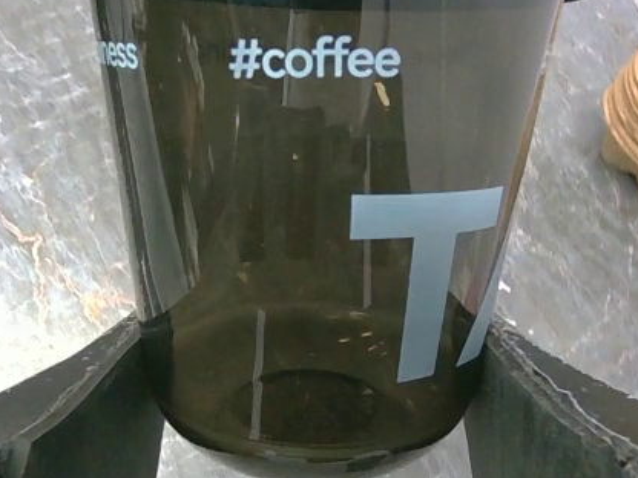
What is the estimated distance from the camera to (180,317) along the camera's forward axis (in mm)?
106

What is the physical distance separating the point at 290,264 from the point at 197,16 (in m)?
0.04

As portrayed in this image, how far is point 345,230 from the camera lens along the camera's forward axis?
93 millimetres

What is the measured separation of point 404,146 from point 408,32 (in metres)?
0.01

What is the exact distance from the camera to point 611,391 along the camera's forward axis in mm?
93

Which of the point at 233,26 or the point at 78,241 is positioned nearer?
the point at 233,26

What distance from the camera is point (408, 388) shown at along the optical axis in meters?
0.11

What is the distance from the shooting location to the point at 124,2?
0.298 feet

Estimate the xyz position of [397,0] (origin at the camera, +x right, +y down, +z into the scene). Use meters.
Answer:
(0.010, -0.029, 0.082)

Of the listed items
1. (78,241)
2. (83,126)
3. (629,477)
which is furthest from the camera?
(83,126)

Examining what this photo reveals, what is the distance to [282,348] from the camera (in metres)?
0.10

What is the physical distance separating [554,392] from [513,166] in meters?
0.04

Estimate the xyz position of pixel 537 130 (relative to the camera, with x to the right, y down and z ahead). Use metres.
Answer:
(0.140, -0.069, 0.423)

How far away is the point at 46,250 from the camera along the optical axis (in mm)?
331

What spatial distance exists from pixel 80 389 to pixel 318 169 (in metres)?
0.04

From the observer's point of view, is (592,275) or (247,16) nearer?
(247,16)

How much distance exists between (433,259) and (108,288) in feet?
0.85

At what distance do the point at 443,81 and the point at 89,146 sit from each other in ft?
1.01

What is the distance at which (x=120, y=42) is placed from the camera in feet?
0.31

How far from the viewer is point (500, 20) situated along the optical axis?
88mm

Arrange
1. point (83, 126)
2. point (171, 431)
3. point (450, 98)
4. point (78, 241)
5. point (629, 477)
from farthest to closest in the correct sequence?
point (83, 126) → point (78, 241) → point (171, 431) → point (450, 98) → point (629, 477)

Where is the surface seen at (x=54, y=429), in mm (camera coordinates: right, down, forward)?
(-32, 23, 80)

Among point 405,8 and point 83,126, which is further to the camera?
point 83,126
